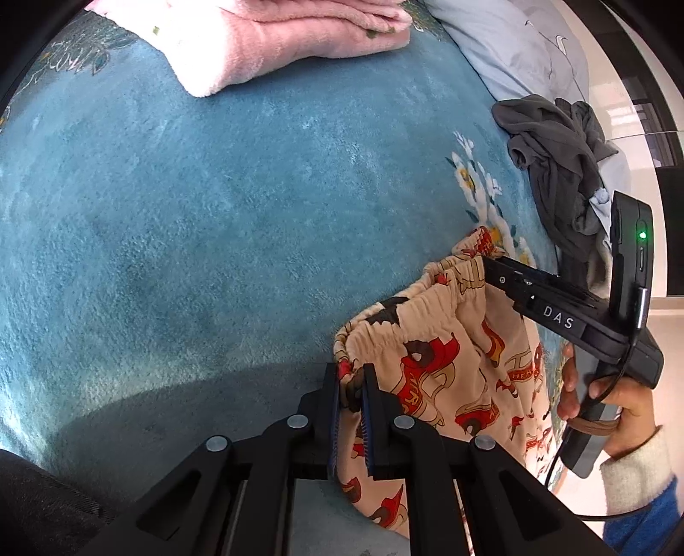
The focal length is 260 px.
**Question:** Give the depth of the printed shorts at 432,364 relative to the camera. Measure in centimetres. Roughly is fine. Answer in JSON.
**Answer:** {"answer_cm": 15}

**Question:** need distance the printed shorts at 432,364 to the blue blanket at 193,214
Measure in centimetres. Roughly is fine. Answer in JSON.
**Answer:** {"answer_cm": 15}

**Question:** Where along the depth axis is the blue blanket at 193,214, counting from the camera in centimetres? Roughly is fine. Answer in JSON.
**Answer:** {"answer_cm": 10}

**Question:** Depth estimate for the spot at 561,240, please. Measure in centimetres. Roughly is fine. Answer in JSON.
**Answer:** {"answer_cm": 32}

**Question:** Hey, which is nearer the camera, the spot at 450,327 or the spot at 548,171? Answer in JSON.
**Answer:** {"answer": "spot at 450,327"}

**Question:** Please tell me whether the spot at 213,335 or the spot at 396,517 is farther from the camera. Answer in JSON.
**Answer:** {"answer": "spot at 396,517"}

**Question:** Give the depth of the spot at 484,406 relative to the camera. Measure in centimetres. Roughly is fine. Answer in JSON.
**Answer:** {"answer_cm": 18}

